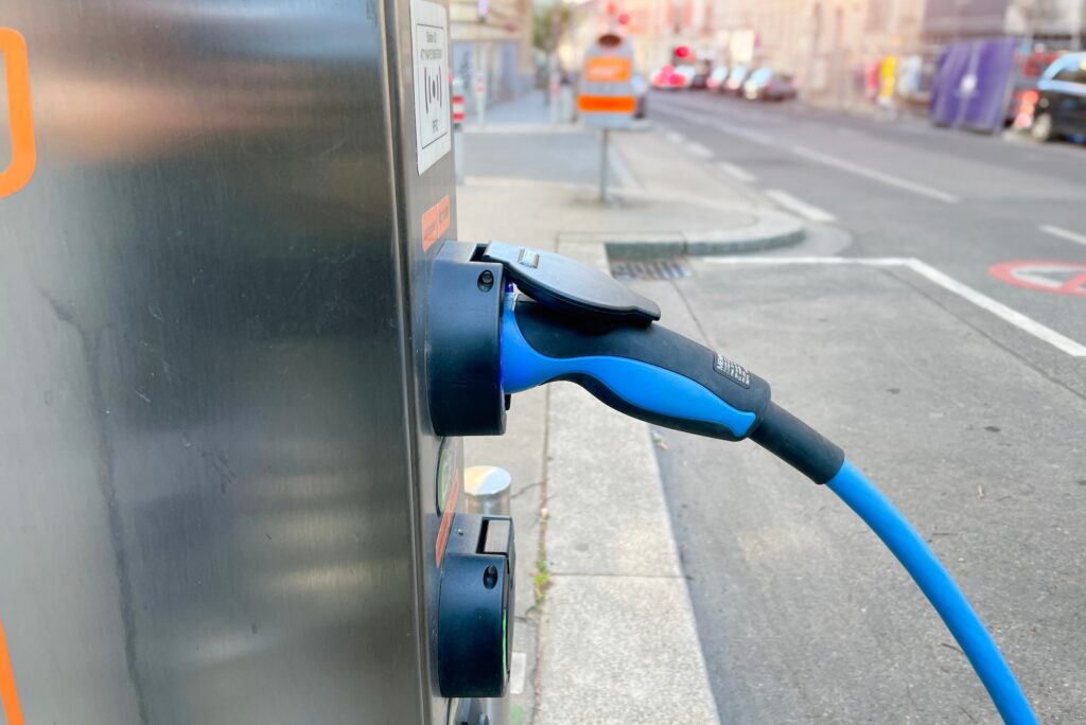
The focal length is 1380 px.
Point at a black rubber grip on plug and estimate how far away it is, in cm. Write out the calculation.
Location: (644, 351)
Endpoints: (515, 314), (768, 403)
Span in pixels = √((768 - 515)² + (403 - 314)²) = 268 px
Actual span ≈ 13.2 cm
Distance = focal length × actual span / span in pixels = 1380 × 13.2 / 268 = 68.0 cm
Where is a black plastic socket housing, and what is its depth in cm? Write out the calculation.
Location: (466, 343)
Endpoints: (463, 243), (468, 435)
Span in pixels = √((468 - 463)² + (435 - 243)²) = 192 px
Actual span ≈ 9.2 cm
Distance = focal length × actual span / span in pixels = 1380 × 9.2 / 192 = 66.1 cm
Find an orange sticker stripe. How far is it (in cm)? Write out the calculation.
Location: (448, 517)
Endpoints: (438, 564), (458, 471)
Span in pixels = √((458 - 438)² + (564 - 471)²) = 95 px
Actual span ≈ 5.2 cm
Distance = focal length × actual span / span in pixels = 1380 × 5.2 / 95 = 75.5 cm
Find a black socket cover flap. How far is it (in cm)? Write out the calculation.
Location: (572, 285)
Endpoints: (485, 251), (659, 318)
Span in pixels = √((659 - 485)² + (318 - 251)²) = 186 px
Actual span ≈ 9.2 cm
Distance = focal length × actual span / span in pixels = 1380 × 9.2 / 186 = 68.3 cm
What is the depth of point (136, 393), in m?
0.648
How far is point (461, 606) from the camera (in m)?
0.717
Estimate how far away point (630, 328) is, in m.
0.687
